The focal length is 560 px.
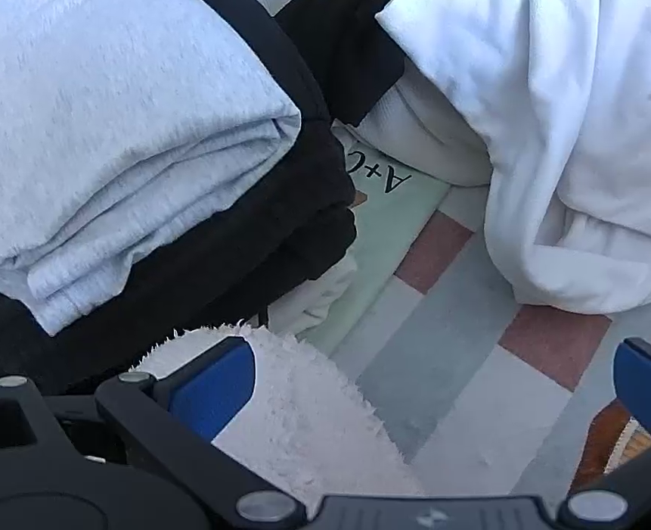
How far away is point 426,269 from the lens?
1.384 feet

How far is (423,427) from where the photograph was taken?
0.367m

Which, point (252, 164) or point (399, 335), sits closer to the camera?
point (252, 164)

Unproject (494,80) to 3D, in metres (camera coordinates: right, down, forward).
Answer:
(0.109, -0.122, 0.348)

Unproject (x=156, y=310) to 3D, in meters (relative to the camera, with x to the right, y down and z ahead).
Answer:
(-0.088, 0.023, 0.281)

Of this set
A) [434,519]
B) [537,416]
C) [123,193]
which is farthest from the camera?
[537,416]

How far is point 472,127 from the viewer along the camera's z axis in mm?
376

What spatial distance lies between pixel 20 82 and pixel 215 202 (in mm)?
152

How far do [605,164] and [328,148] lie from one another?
0.194m

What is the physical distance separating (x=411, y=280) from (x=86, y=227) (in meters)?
0.243

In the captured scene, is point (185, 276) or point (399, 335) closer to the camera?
point (185, 276)

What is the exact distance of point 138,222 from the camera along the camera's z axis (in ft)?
0.865

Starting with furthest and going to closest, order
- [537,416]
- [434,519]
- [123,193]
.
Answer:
1. [537,416]
2. [123,193]
3. [434,519]

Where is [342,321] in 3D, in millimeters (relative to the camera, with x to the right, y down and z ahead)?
(12, 40, 402)

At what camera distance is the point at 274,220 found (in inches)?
11.17

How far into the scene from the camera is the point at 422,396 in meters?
0.378

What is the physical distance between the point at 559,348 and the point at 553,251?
8.5cm

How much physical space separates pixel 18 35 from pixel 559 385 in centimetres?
44.4

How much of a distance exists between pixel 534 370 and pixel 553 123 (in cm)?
17.6

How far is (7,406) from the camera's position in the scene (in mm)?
90

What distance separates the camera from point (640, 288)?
0.349 metres

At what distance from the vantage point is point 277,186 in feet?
0.928

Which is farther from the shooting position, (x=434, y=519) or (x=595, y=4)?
(x=595, y=4)
